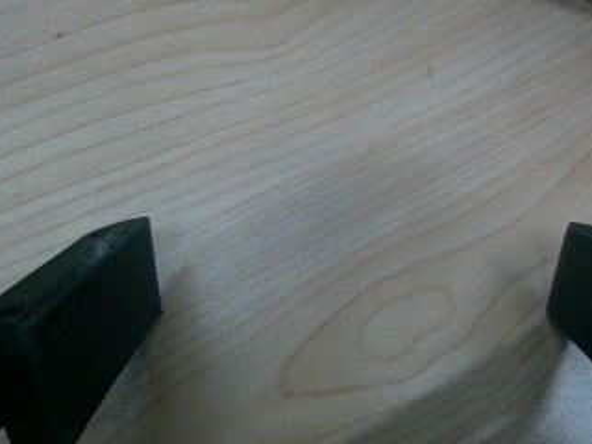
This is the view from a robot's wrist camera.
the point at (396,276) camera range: 10 centimeters
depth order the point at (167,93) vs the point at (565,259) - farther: The point at (167,93)
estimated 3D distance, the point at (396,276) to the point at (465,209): 3 centimeters
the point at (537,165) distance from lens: 11 centimeters
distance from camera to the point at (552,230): 10 centimeters
